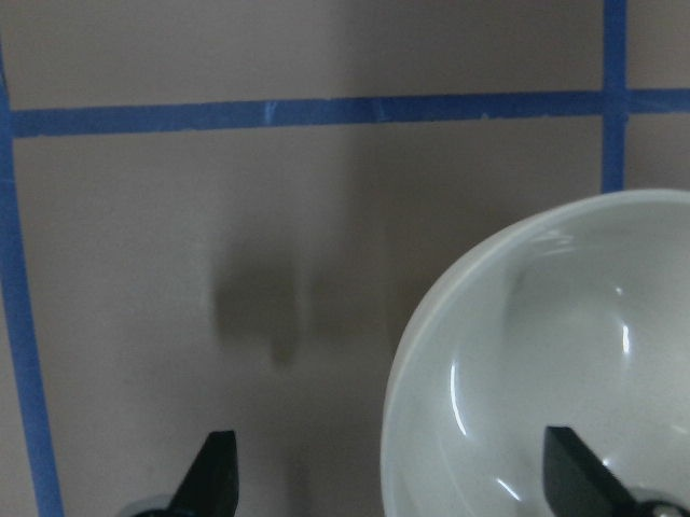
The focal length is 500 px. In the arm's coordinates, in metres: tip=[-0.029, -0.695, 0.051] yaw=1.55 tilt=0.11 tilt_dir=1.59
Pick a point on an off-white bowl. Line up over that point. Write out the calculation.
Off-white bowl: at (556, 325)
Spot straight below the gripper: (367, 389)
Offset right in the picture ≈ 0.078 m
Offset up in the picture ≈ 0.025 m
Picture right, in the arm's axes = (cos(yaw), sin(yaw)) = (cos(1.55), sin(1.55)) = (0.021, 1.000)
Picture up, in the arm's axes = (-sin(yaw), cos(yaw)) = (-1.000, 0.021)
Move = offset right * picture right + offset up * picture up = 0.078 * (0.021, 1.000) + 0.025 * (-1.000, 0.021) = (-0.023, 0.079) m
Target = tip + move = (-0.029, -0.695) + (-0.023, 0.079) = (-0.052, -0.616) m
Distance to move = sqrt((-0.023)^2 + 0.079^2) = 0.082 m
Lined up before moving (within 0.02 m)? 0.082 >= 0.02, so no
